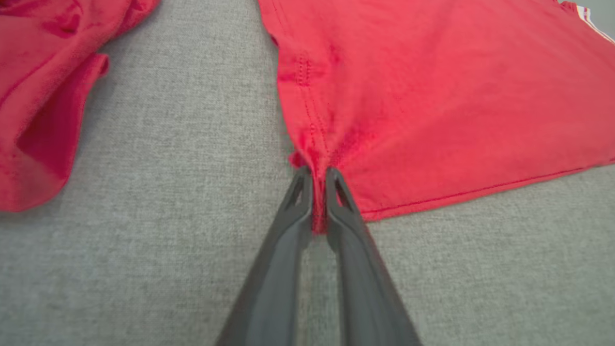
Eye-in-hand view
The scene depth at the point at (178, 190) is 9.9 centimeters.
The scene depth at the point at (449, 160) is 12.8 centimeters.
The scene depth at the point at (341, 193) is 9.0 centimeters.
The scene depth at the point at (529, 169) is 13.3 centimeters.
The scene depth at the point at (495, 341) is 9.7 centimeters.
